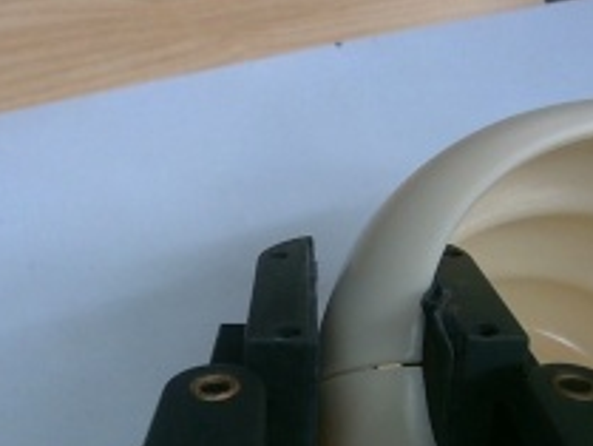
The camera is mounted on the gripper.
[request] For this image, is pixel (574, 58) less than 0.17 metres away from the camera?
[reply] Nope.
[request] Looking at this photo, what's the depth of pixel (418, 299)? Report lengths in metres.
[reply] 0.095
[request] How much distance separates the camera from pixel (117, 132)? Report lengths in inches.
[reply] 8.9
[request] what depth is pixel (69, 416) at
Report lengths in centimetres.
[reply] 17.3
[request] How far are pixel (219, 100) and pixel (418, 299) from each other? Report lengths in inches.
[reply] 6.3
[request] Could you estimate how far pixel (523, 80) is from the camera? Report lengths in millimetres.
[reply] 261
